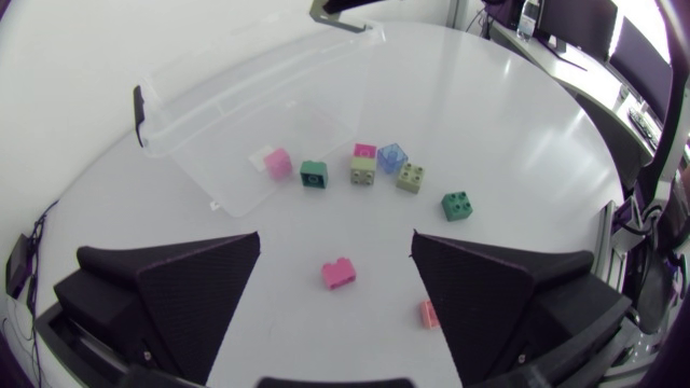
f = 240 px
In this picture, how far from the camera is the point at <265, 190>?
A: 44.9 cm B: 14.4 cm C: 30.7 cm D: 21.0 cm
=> C: 30.7 cm
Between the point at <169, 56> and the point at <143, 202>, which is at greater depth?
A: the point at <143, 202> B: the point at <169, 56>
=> B: the point at <169, 56>
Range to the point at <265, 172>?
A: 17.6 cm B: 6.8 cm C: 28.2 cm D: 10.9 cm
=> C: 28.2 cm
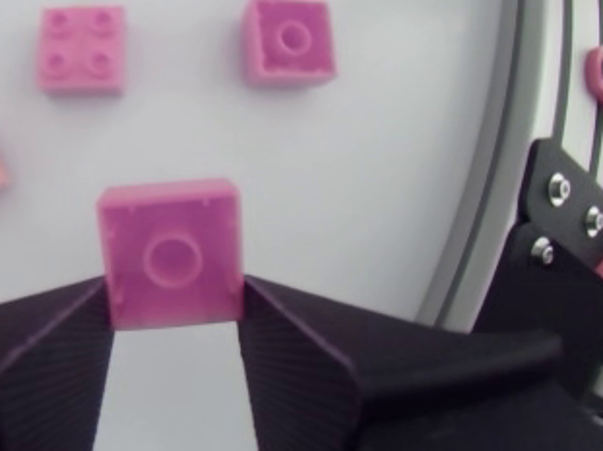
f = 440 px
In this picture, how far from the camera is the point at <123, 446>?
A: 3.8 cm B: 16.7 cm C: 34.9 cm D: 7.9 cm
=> B: 16.7 cm
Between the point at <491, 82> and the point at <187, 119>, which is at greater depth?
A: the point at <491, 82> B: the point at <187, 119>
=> A: the point at <491, 82>
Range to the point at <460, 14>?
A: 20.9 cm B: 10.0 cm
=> A: 20.9 cm
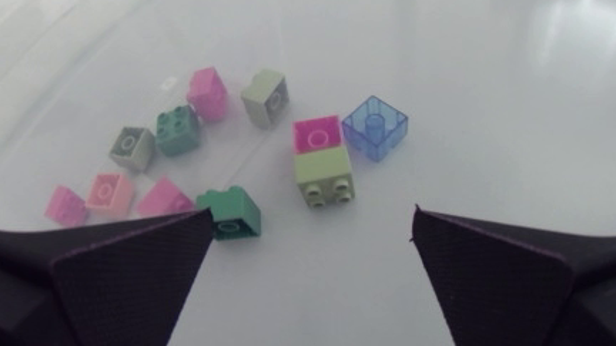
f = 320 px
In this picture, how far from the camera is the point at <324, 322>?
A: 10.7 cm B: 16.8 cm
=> B: 16.8 cm
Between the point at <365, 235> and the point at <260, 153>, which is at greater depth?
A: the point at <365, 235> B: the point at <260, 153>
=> B: the point at <260, 153>
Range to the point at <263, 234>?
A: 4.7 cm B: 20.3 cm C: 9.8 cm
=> B: 20.3 cm
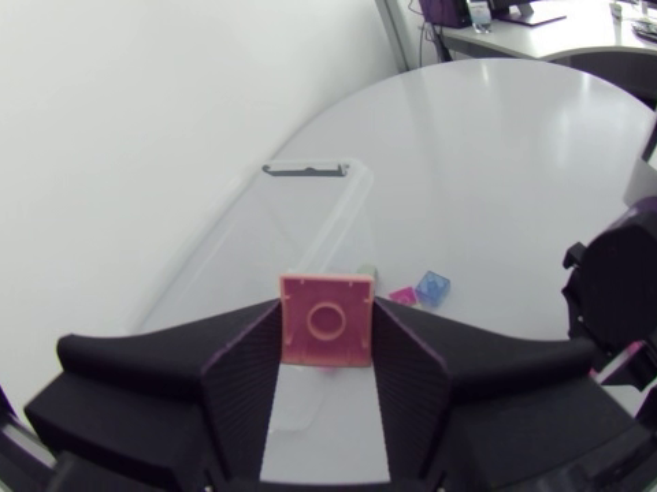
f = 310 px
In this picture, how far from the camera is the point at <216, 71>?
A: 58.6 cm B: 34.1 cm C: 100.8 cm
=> A: 58.6 cm
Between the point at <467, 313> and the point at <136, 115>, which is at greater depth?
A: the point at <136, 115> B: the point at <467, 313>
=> A: the point at <136, 115>
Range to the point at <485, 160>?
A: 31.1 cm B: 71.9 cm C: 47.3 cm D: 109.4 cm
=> C: 47.3 cm
